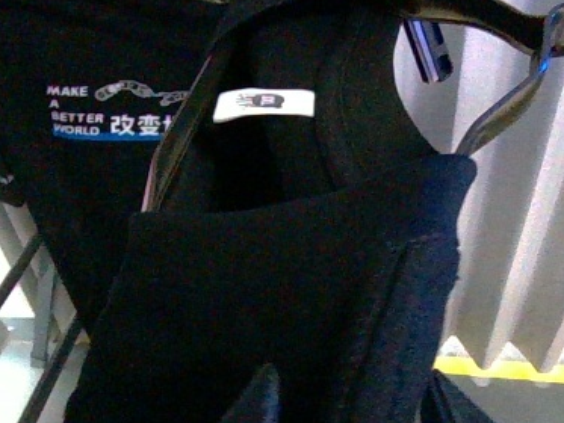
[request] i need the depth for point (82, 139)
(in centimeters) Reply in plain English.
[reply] In this image, the depth of point (82, 139) is roughly 83.9 centimeters.
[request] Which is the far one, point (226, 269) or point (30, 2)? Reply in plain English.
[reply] Looking at point (226, 269) and point (30, 2), the one further back is point (30, 2).
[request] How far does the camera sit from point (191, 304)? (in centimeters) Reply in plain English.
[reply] The distance from the camera to point (191, 304) is 14.2 centimeters.
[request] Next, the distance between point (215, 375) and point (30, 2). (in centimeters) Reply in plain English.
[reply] Taking depth into account, point (215, 375) and point (30, 2) are 69.4 centimeters apart.
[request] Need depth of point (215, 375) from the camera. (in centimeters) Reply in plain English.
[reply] The distance from the camera to point (215, 375) is 12.8 centimeters.
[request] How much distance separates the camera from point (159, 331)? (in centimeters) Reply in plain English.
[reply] The camera sees point (159, 331) at a depth of 14.4 centimeters.
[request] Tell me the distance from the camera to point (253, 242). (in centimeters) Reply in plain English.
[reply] From the look of it, point (253, 242) is 13.9 centimeters from the camera.
